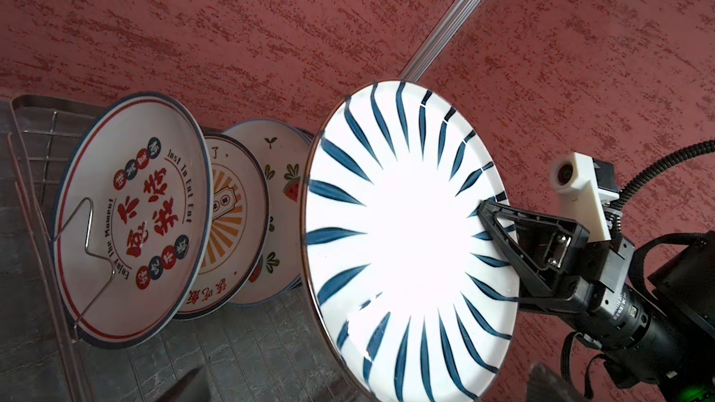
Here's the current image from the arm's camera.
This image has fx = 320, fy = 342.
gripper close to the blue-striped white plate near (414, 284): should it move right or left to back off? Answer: left
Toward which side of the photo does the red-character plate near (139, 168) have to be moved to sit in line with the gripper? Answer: right
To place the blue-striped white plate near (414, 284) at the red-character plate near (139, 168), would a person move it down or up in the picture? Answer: up
